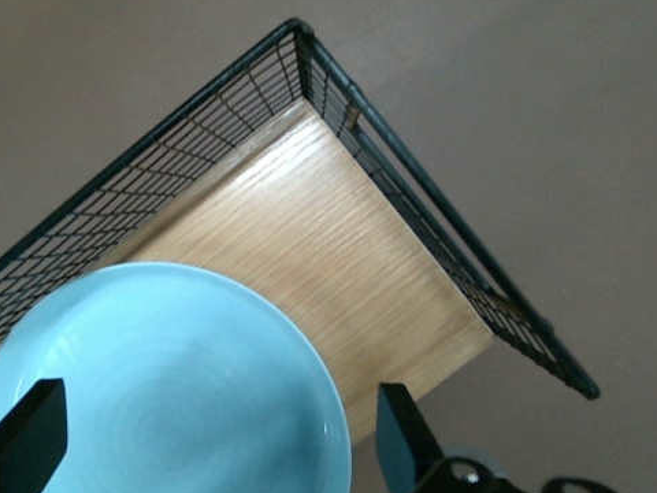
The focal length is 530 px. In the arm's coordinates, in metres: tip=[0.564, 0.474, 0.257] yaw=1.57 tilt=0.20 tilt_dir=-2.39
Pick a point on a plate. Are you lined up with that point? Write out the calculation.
Plate: at (208, 426)
Going straight down, the gripper lands at: (259, 340)
Offset right in the image: about -0.024 m
Offset up in the image: about -0.042 m
Image right, in the arm's axes = (cos(yaw), sin(yaw)) = (cos(1.57), sin(1.57)) = (0.001, 1.000)
Image up, in the arm's axes = (-sin(yaw), cos(yaw)) = (-1.000, 0.001)
Move = offset right * image right + offset up * image up = -0.024 * (0.001, 1.000) + (-0.042) * (-1.000, 0.001) = (0.042, -0.024) m
Goal = tip + move = (0.564, 0.474) + (0.042, -0.024) = (0.606, 0.450) m
Distance to move = sqrt(0.042^2 + (-0.024)^2) = 0.048 m
Lined up (within 0.02 m)? 0.048 >= 0.02, so no
